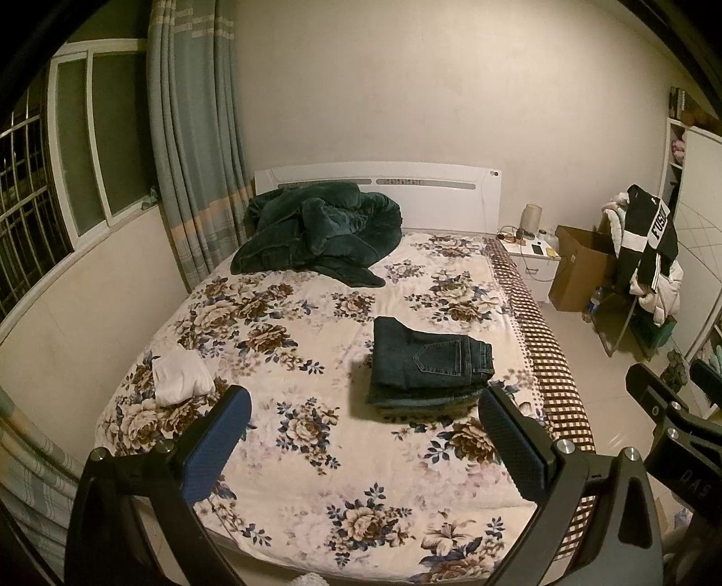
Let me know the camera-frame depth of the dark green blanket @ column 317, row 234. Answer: Approx. 1273mm
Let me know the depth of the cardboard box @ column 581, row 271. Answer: Approx. 1519mm
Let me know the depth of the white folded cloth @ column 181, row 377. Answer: Approx. 752mm
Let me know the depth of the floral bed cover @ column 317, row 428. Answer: Approx. 702mm
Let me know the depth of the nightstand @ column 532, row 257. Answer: Approx. 1576mm
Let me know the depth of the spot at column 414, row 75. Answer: Approx. 1283mm
